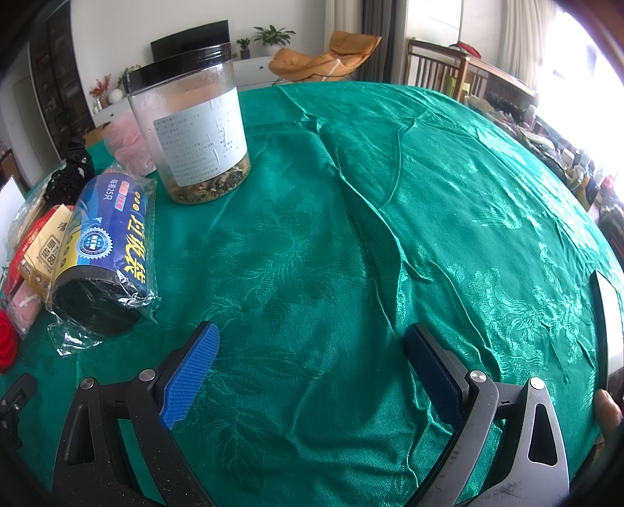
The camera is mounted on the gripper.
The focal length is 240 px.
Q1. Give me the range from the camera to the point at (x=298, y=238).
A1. 15.3 centimetres.

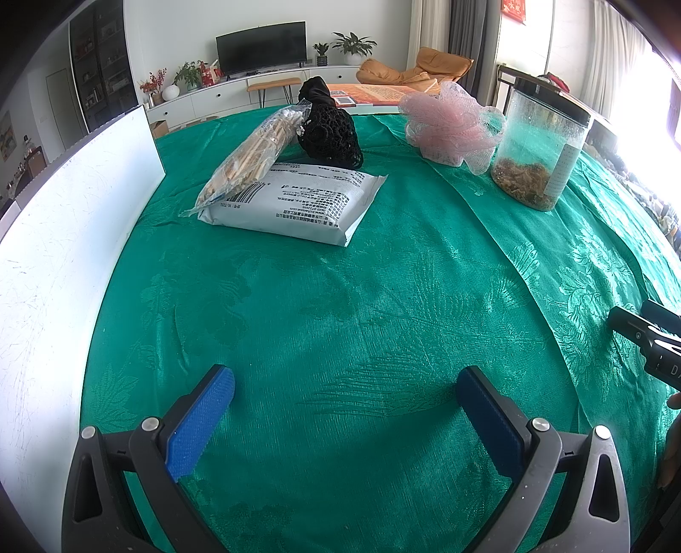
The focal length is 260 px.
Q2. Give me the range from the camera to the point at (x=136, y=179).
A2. 18.3 centimetres.

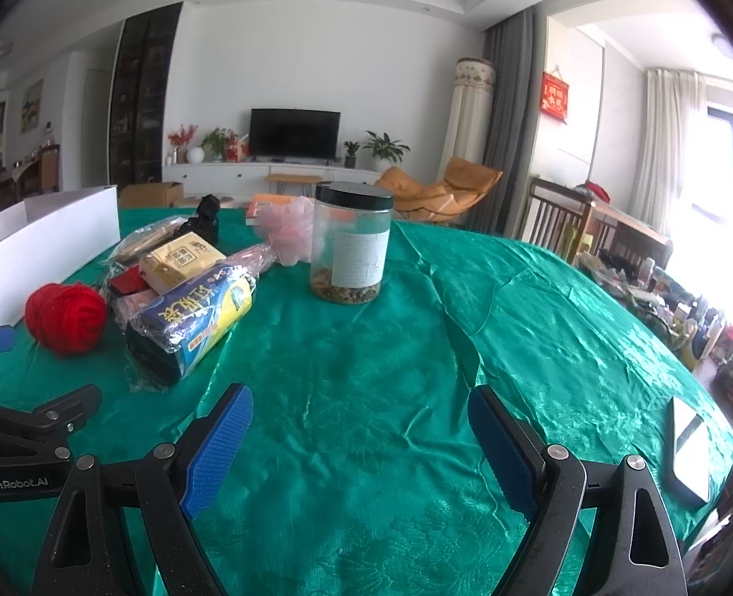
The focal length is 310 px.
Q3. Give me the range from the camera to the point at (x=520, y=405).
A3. 22.3 centimetres.

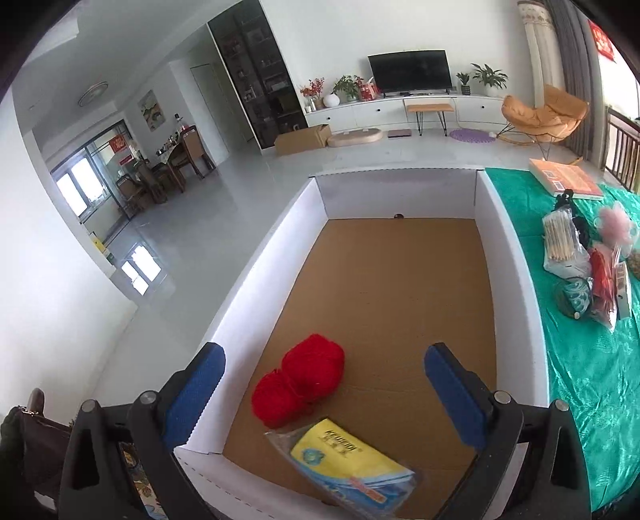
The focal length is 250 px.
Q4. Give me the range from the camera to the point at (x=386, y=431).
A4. 19.8 centimetres.

